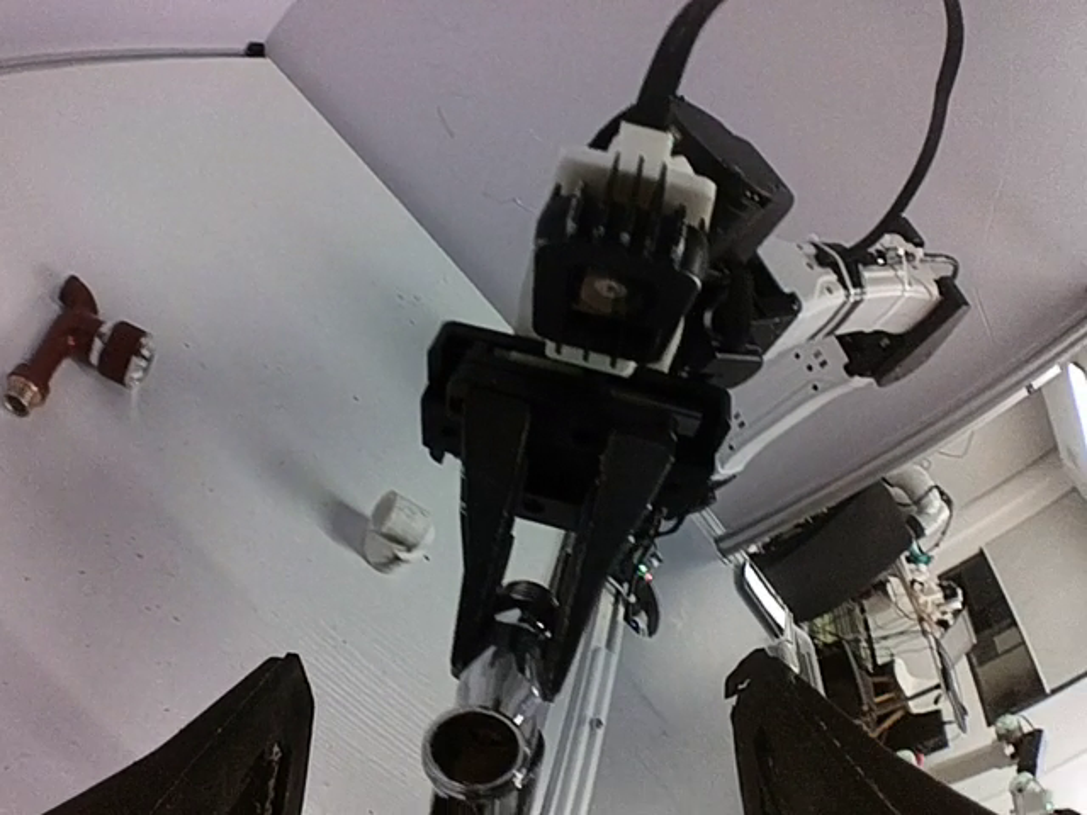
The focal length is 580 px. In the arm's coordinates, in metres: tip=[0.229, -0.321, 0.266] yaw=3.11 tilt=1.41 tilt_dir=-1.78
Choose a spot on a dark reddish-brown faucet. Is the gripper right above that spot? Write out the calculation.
Dark reddish-brown faucet: at (119, 348)
Going straight down, the gripper lands at: (161, 777)
Offset right in the image ≈ -0.129 m
Offset up in the image ≈ 0.202 m
Image right, in the arm's axes = (cos(yaw), sin(yaw)) = (cos(3.11), sin(3.11)) = (-1.000, 0.032)
Image up, in the arm's axes = (-sin(yaw), cos(yaw)) = (-0.032, -1.000)
Move = offset right · image right + offset up · image up = -0.129 · (-1.000, 0.032) + 0.202 · (-0.032, -1.000) = (0.123, -0.206) m
Target = tip + move = (0.229, -0.321) + (0.123, -0.206) = (0.352, -0.527) m
Length of the move = √(0.123² + (-0.206)²) = 0.240 m
Lined up (within 0.02 m)? 0.240 ≥ 0.02, so no
